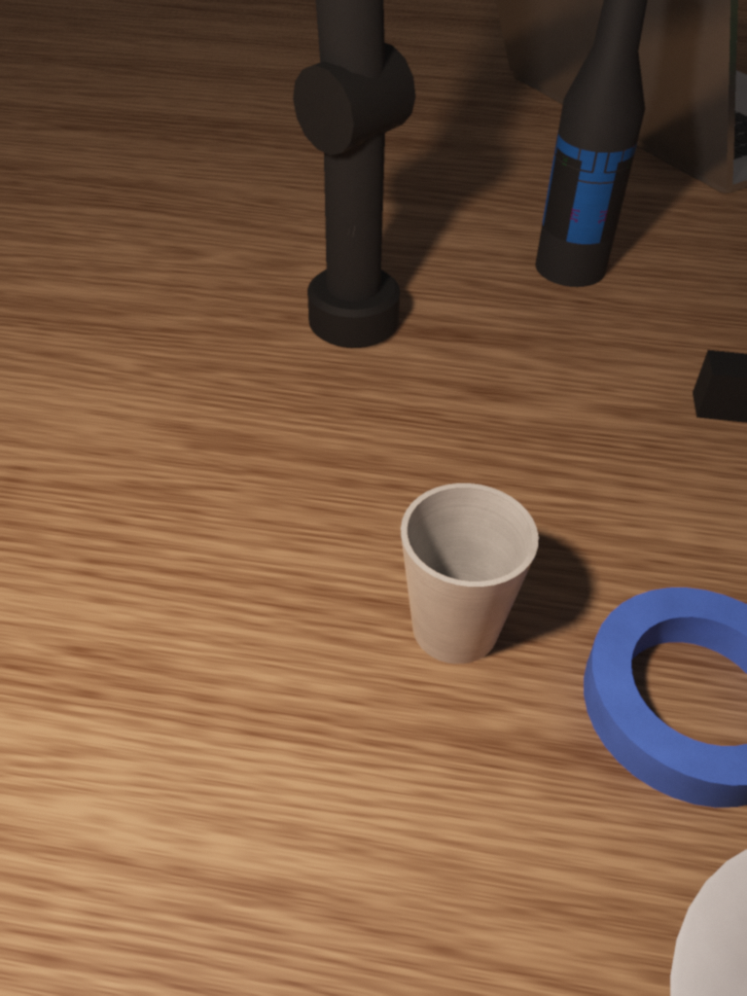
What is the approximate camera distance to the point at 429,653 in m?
0.485

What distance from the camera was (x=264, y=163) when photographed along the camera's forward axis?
87.7 cm

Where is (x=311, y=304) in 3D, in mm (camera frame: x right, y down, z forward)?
(-46, -144, 664)

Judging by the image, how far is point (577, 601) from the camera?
1.688ft

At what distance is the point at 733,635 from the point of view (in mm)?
477

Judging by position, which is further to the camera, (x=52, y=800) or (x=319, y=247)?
(x=319, y=247)

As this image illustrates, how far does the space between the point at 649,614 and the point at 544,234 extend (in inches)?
14.69

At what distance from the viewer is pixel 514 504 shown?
17.89 inches

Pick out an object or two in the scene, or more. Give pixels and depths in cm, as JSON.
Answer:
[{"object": "laptop", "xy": [670, 72], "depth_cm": 80.2}]

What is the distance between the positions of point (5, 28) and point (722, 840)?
119.3 centimetres

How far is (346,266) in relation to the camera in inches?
25.05

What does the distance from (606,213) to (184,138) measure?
45.8 cm

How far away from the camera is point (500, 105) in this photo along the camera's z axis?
38.67 inches

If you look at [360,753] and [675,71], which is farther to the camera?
[675,71]

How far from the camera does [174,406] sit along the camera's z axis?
62.5 cm

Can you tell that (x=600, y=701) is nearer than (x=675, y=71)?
Yes

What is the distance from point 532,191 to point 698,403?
327mm

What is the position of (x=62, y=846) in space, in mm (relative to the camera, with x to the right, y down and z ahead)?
(-144, 161, 411)
